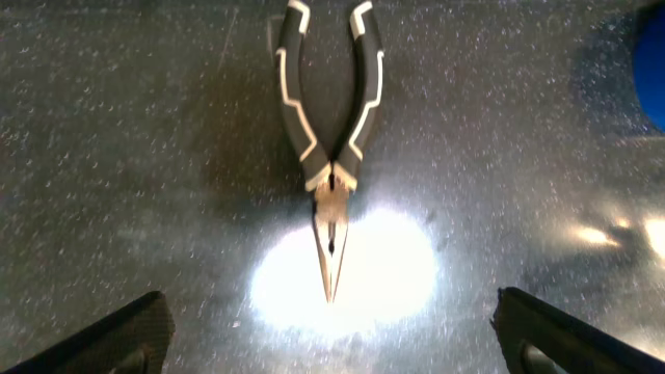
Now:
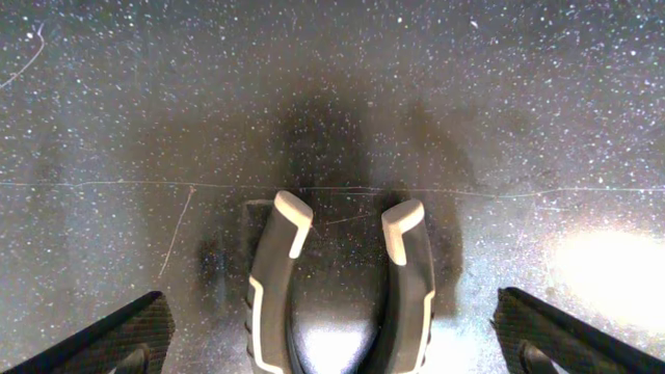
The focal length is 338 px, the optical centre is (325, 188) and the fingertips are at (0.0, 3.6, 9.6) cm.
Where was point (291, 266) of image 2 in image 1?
[300, 39]
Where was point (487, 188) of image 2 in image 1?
[411, 4]
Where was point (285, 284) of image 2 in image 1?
[298, 51]
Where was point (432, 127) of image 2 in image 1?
out of view
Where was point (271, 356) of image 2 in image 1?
[293, 93]
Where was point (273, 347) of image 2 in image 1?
[294, 87]
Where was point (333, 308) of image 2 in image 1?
[325, 92]
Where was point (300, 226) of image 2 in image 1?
[304, 12]
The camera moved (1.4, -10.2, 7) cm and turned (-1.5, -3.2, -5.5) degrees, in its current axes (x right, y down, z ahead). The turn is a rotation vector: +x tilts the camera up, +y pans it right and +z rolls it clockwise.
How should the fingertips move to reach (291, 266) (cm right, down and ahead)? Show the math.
Match in image 1: (300, 39)
Lens distortion: small
With the camera's turn undone = (300, 39) rotated by (1.5, 3.2, 5.5) degrees = (334, 28)
Shift in y = 28 - 266 = -238 px
Pixels from centre = 28 - 188 = -160 px
Depth = (focal length · move down - pixels from centre · move ahead) / shift = (338 · (-10.2) - (-160) · 7) / (-238) = (-3447.6 - (-1120)) / (-238) = -2327.6 / (-238) = 9.8 cm
Right of the camera = (x - centre x) · depth / focal length = (291 - 325) · 9.8 / 338 = -1.0 cm
Down from the camera = (y - centre y) · depth / focal length = (266 - 188) · 9.8 / 338 = 2.3 cm
From the fingertips = (right, down, depth) - fingertips = (-1.0, 2.3, 9.8) - (0.0, 3.6, 9.6) = (-1.0, -1.3, 0.2) cm
Would the fingertips close on that exact spot? maybe
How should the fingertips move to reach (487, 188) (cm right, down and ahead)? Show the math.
Match in image 1: (411, 4)
Lens distortion: small
With the camera's turn undone = (411, 4) rotated by (1.5, 3.2, 5.5) degrees = (451, -1)
Shift in y = -1 - 188 = -189 px
Pixels from centre = -1 - 188 = -189 px
Depth = (focal length · move down - pixels from centre · move ahead) / shift = (338 · (-10.2) - (-189) · 7) / (-189) = (-3447.6 - (-1323)) / (-189) = -2124.6 / (-189) = 11.2 cm
Right of the camera = (x - centre x) · depth / focal length = (487 - 325) · 11.2 / 338 = 5.4 cm
Down from the camera = (y - centre y) · depth / focal length = (188 - 188) · 11.2 / 338 = 0.0 cm
From the fingertips = (right, down, depth) - fingertips = (5.4, 0.0, 11.2) - (0.0, 3.6, 9.6) = (5.4, -3.6, 1.6) cm
Would the fingertips close on that exact spot? no
